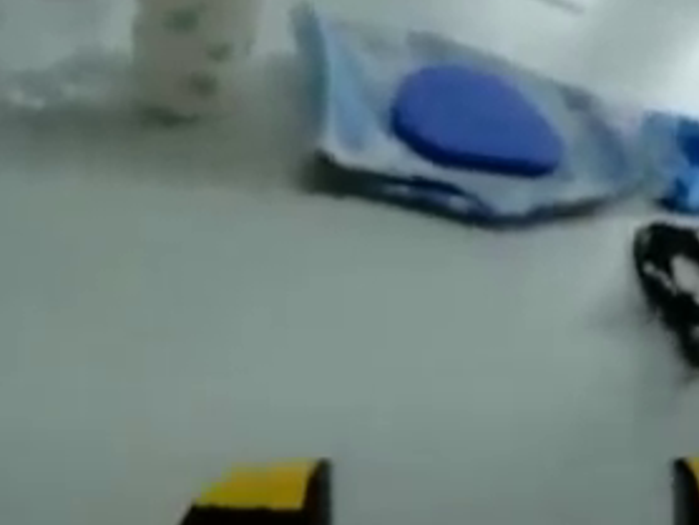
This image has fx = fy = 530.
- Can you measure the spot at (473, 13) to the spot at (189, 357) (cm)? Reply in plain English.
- The spot at (473, 13) and the spot at (189, 357) are 34 centimeters apart.
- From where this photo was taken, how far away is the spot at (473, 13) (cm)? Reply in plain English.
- The estimated depth of the spot at (473, 13) from the camera is 38 centimeters.
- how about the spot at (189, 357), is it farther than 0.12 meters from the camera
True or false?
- true
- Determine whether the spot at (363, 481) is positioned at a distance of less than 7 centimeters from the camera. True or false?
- false
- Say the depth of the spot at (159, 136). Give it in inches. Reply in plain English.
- In camera coordinates, the spot at (159, 136) has a depth of 8 inches.
